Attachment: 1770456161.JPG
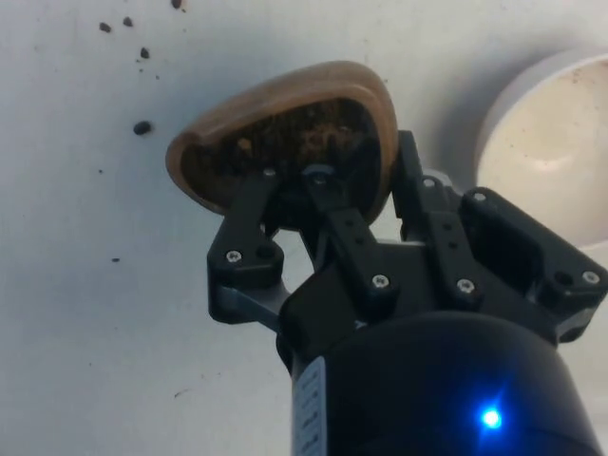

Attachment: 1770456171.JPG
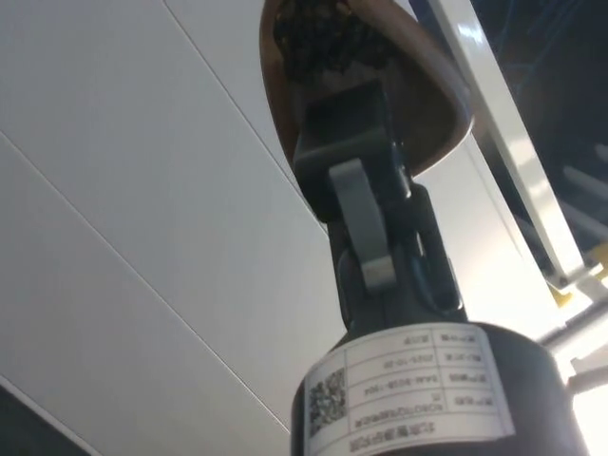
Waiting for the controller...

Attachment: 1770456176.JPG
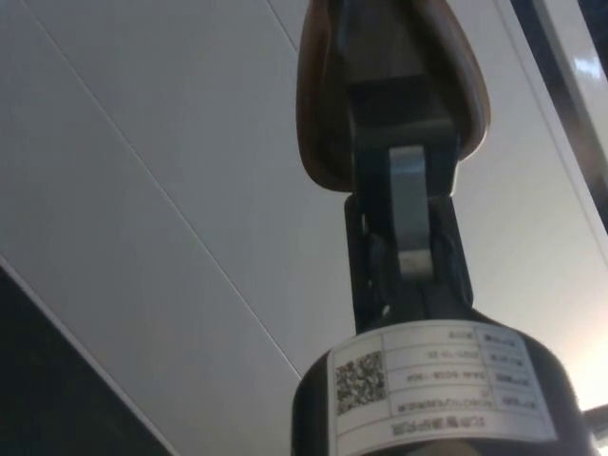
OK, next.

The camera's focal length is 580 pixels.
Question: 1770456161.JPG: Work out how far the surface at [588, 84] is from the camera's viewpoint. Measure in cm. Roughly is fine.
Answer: 34 cm

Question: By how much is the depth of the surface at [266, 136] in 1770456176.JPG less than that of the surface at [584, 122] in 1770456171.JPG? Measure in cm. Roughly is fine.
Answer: 153 cm

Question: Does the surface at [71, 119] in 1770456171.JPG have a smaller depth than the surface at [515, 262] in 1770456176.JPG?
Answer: yes

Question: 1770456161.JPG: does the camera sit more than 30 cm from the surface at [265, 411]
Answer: yes

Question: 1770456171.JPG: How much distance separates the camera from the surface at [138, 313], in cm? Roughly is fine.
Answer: 128 cm

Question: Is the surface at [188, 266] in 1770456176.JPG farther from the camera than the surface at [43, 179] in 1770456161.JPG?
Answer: yes

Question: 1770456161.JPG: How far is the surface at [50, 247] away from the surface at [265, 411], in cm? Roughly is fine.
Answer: 24 cm

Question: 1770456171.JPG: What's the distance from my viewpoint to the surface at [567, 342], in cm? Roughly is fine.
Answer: 143 cm

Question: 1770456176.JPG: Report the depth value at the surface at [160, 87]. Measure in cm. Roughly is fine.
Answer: 118 cm

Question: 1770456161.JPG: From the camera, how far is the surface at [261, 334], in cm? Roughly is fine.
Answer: 46 cm

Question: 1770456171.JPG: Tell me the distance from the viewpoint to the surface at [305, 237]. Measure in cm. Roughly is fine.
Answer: 127 cm

